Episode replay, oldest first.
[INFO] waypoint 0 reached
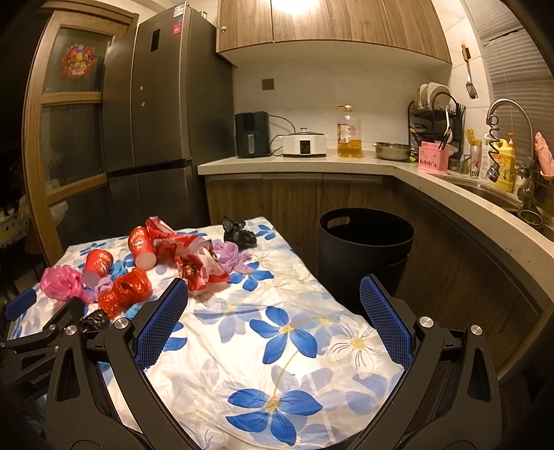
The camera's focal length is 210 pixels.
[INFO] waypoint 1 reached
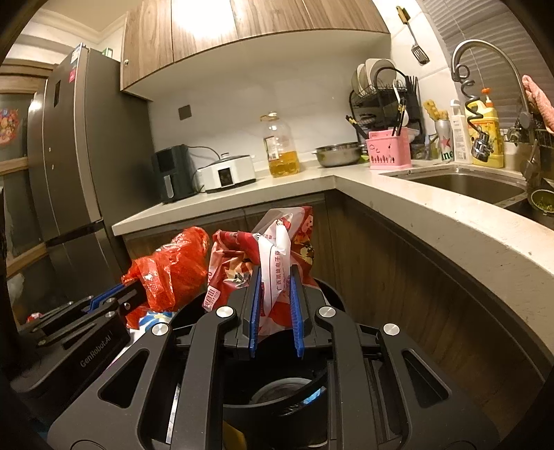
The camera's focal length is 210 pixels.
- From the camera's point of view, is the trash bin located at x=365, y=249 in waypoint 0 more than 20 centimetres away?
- yes
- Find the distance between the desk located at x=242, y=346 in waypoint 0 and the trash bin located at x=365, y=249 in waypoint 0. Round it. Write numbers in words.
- twenty-six centimetres
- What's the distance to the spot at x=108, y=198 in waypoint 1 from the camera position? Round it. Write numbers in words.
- seventy-six centimetres
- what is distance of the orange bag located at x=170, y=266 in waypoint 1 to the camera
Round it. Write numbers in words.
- fifteen centimetres
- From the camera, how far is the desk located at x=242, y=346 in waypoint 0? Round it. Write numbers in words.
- twenty-five centimetres
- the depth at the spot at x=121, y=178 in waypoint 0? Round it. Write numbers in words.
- one hundred four centimetres
